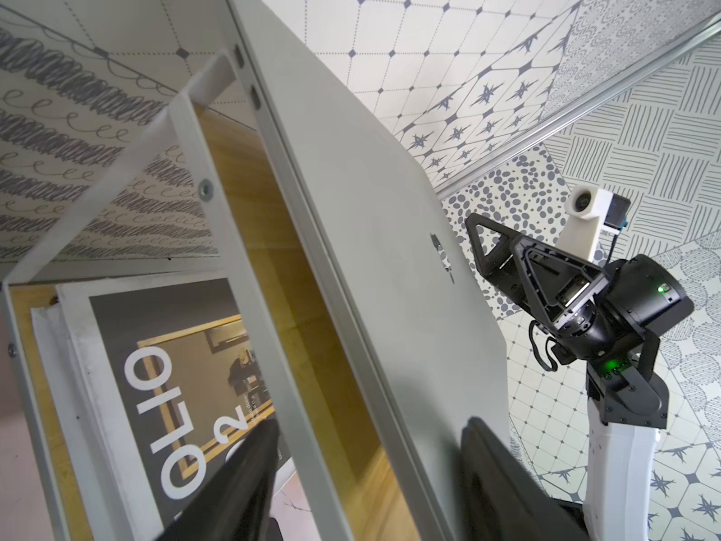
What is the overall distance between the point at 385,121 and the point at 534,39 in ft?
0.66

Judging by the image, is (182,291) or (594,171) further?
(594,171)

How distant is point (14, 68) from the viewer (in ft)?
0.57

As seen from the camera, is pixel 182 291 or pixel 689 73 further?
pixel 689 73

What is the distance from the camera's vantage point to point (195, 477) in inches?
7.28

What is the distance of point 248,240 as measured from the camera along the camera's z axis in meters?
0.11

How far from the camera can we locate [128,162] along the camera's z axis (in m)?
0.13

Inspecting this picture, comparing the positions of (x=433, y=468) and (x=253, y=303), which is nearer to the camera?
(x=433, y=468)

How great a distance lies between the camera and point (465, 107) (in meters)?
0.44

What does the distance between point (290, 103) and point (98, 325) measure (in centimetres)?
16.7

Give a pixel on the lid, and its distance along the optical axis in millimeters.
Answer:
[387,244], 127 millimeters

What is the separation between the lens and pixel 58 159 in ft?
0.78

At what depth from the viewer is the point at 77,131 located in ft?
0.74

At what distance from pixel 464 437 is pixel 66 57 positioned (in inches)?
10.89

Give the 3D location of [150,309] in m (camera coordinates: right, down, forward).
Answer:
(-0.137, 0.024, 0.203)

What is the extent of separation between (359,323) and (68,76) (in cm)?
24.2

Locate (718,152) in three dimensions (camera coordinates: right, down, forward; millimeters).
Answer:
(674, -208, 541)

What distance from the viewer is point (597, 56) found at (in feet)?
1.54
